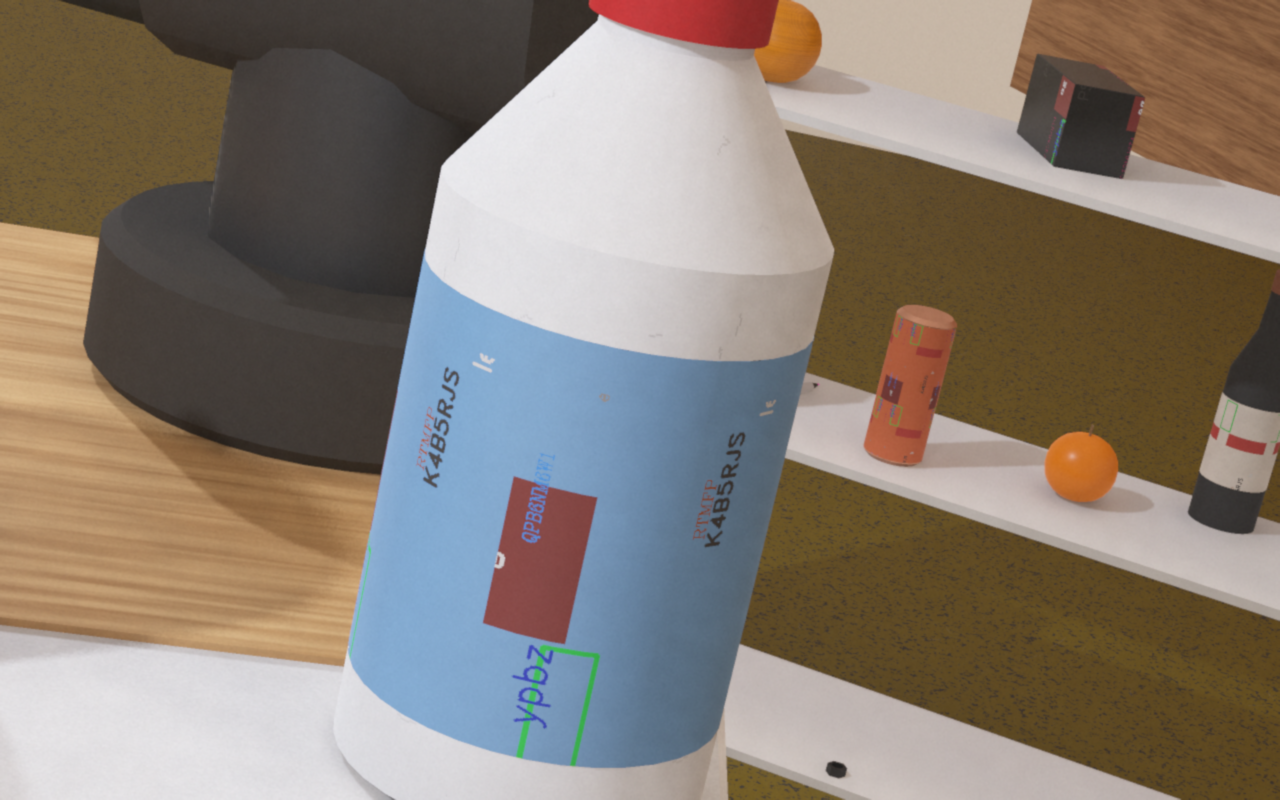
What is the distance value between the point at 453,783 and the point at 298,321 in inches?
6.35

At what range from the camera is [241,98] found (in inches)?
24.08

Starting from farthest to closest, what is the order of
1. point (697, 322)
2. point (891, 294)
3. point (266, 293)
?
point (891, 294), point (266, 293), point (697, 322)

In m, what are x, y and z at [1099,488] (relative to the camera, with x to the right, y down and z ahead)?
(0.398, 0.077, 2.382)

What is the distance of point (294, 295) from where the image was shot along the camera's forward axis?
1.959 ft

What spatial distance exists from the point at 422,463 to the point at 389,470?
0.013 metres

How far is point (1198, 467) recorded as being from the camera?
3.619 m

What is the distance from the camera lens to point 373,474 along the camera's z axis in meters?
0.604

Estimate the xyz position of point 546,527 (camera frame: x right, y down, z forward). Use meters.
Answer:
(-0.015, 0.020, 0.439)

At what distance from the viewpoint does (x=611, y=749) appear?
45.4 centimetres

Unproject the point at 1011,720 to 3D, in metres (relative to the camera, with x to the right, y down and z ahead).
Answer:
(0.362, 0.312, 2.677)

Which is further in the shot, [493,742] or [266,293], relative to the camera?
[266,293]

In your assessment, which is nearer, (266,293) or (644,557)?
(644,557)

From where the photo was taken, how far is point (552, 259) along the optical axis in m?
0.428

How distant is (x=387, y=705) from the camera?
460 millimetres

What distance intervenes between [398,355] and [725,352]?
0.171 metres

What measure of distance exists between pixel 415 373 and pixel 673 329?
0.159 feet

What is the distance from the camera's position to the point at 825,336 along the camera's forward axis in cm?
383.5

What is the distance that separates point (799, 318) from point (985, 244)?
13.694 feet

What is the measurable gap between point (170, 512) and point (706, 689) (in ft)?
0.477

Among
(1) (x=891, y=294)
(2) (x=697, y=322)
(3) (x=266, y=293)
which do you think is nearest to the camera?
(2) (x=697, y=322)

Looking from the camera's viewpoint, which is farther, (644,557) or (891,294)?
(891,294)

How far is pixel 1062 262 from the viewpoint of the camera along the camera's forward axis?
457.0 centimetres
